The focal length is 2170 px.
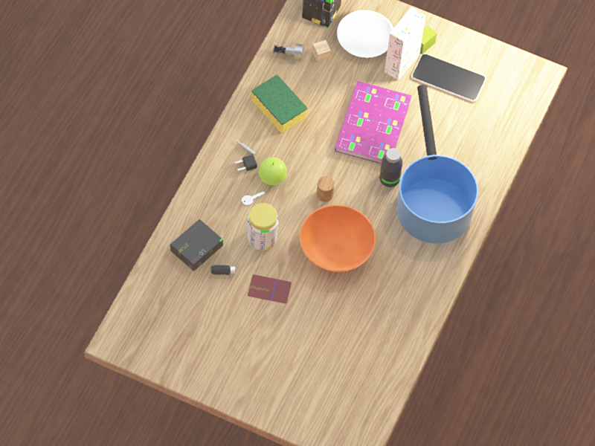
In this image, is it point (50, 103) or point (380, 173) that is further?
point (50, 103)

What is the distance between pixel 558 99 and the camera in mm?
5838

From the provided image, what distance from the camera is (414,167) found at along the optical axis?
4.717 m

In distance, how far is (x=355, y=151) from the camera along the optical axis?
15.738ft

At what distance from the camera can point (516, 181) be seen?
5.704 m

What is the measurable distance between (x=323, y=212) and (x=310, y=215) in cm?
3.3

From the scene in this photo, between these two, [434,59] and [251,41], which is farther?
[251,41]

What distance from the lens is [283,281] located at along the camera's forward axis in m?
4.646

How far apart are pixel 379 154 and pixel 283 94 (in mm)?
255

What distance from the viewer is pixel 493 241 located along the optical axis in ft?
18.413

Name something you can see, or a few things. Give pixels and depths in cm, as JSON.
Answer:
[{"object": "box", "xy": [196, 244], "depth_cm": 464.8}, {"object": "sponge", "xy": [279, 103], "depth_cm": 482.4}]

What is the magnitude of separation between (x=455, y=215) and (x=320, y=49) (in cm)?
50.5

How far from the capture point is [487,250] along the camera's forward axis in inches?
220.37

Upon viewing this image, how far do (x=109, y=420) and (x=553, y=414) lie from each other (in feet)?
3.594

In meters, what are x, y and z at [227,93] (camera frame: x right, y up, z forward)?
(-0.188, 0.347, 5.804)

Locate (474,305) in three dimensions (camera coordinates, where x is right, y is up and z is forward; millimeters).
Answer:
(449, -211, 5516)

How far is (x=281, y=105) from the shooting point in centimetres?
482.1

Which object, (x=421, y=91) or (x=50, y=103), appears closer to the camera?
(x=421, y=91)
